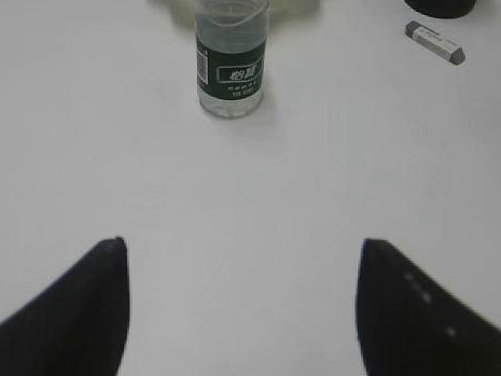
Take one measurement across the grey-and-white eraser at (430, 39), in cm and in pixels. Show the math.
True size ≈ 6.6 cm
Edges: (406, 25), (464, 60)
Size in pixels = √((464 − 406)² + (60 − 25)²) = 68 px
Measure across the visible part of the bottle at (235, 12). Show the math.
True size ≈ 5.5 cm
Edges: (195, 12), (267, 12)
Size in pixels = 267 − 195 = 72 px
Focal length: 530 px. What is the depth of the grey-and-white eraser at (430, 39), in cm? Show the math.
Distance = focal length × true size ÷ size in pixels = 530 × 6.6 ÷ 68 = 51.4 cm
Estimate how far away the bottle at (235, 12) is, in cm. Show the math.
Distance = focal length × true size ÷ size in pixels = 530 × 5.5 ÷ 72 = 40.5 cm
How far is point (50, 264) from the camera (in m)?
0.375
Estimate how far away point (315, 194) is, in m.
0.416
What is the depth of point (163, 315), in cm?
35.2
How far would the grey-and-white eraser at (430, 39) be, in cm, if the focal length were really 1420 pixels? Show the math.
Distance = focal length × true size ÷ size in pixels = 1420 × 6.6 ÷ 68 = 137.8 cm
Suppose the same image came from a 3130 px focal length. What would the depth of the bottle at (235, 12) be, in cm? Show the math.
Distance = focal length × true size ÷ size in pixels = 3130 × 5.5 ÷ 72 = 239.1 cm
